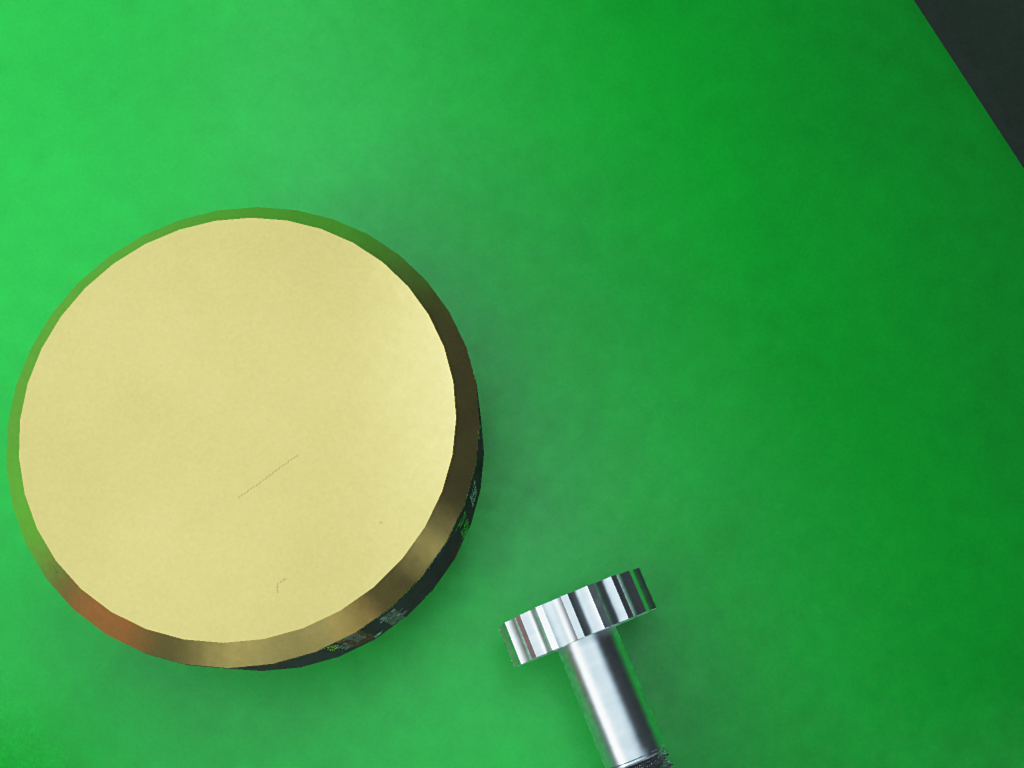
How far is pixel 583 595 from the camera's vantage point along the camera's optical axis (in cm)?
19.2

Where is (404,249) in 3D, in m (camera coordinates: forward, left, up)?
(0.239, 0.024, 0.029)

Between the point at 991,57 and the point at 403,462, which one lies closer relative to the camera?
the point at 403,462

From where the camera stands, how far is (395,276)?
7.88 inches

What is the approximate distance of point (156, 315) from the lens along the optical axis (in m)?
0.198

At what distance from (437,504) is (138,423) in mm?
55

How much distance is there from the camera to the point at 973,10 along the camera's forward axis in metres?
0.228

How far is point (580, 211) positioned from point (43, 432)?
0.390ft

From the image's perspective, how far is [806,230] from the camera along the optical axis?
0.240 metres

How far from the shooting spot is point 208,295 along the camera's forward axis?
199 millimetres

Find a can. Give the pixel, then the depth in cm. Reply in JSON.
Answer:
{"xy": [247, 441], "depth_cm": 19.2}

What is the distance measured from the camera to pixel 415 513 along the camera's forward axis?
188 mm

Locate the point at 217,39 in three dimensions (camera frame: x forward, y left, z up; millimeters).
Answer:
(253, 68, 80)

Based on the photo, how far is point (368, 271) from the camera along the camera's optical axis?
0.658 ft

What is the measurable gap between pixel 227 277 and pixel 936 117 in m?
0.161

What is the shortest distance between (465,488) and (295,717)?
61mm

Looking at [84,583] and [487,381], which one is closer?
[84,583]

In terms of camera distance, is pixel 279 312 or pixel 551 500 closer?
pixel 279 312
